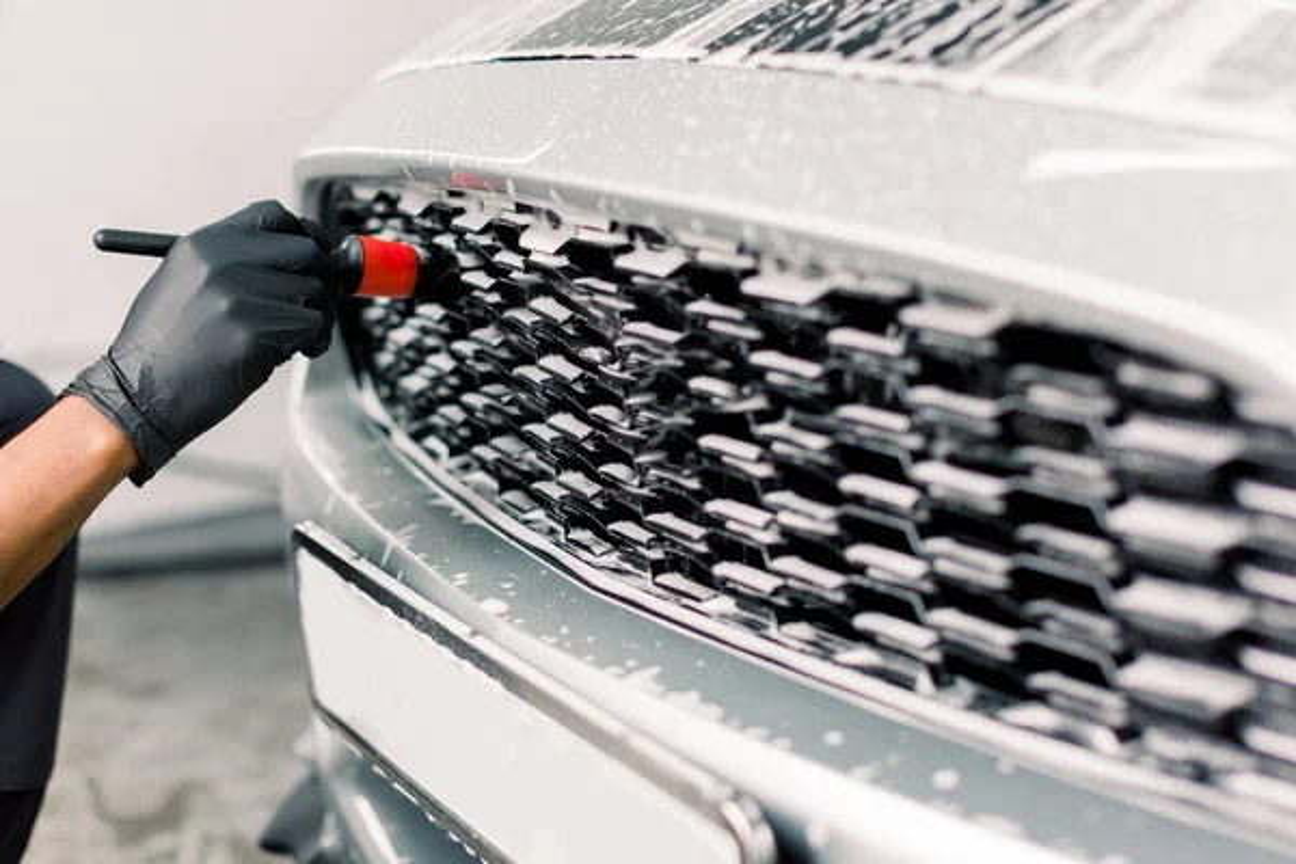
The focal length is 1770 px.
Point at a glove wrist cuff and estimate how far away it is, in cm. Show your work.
Location: (124, 415)
Edge pixels: (87, 368), (160, 467)
Size in the image = √((160 - 87)² + (467 - 368)²) = 123 px
True size ≈ 6.7 cm
Distance from the camera = focal length × true size / size in the image = 1770 × 6.7 / 123 = 96.4 cm
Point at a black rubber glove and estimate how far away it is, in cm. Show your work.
Location: (212, 329)
Edge pixels: (117, 426), (316, 225)
Size in the image = √((316 - 117)² + (426 - 225)²) = 283 px
True size ≈ 15.4 cm
Distance from the camera = focal length × true size / size in the image = 1770 × 15.4 / 283 = 96.3 cm
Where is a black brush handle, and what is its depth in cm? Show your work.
Location: (135, 243)
Edge pixels: (96, 240), (173, 245)
Size in the image = √((173 - 96)² + (245 - 240)²) = 77 px
True size ≈ 4.3 cm
Distance from the camera = focal length × true size / size in the image = 1770 × 4.3 / 77 = 98.8 cm
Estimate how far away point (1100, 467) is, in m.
0.710
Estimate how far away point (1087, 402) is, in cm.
70.4
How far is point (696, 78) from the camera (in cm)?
84.2
